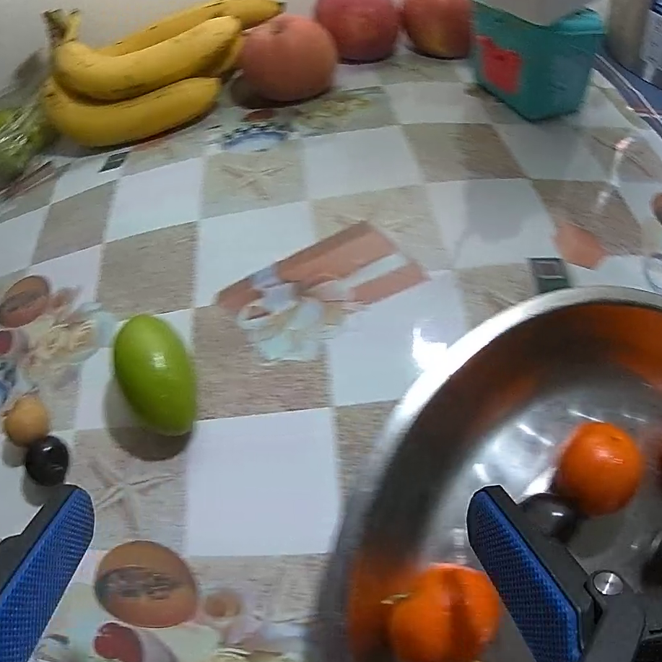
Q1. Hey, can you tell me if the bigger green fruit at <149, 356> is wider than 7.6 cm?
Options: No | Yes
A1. No

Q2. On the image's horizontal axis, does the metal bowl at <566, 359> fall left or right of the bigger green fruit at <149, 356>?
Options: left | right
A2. right

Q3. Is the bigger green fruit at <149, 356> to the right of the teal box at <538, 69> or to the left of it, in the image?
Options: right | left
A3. left

